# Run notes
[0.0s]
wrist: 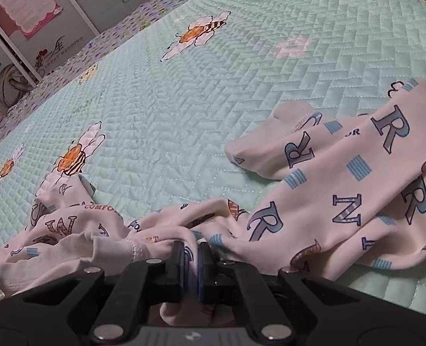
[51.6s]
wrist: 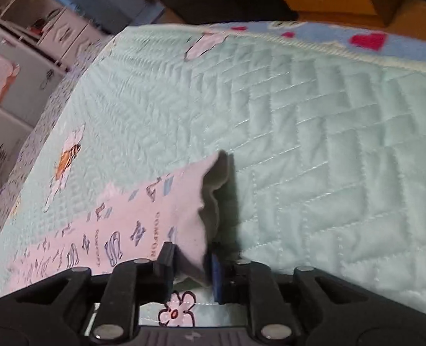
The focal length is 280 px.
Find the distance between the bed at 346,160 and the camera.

110 millimetres

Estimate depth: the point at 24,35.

1766 millimetres

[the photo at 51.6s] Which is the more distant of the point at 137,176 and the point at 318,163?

The point at 137,176

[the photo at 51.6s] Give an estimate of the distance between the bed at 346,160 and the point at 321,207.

23 millimetres

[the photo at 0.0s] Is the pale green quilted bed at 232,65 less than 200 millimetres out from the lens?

No

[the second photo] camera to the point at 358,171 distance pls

104 millimetres

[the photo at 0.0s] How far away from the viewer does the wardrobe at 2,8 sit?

1639 millimetres

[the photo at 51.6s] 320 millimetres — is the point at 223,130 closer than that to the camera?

Yes

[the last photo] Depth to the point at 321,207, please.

109 millimetres

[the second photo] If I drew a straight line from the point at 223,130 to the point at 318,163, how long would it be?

73 millimetres

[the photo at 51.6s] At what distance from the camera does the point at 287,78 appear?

158 millimetres

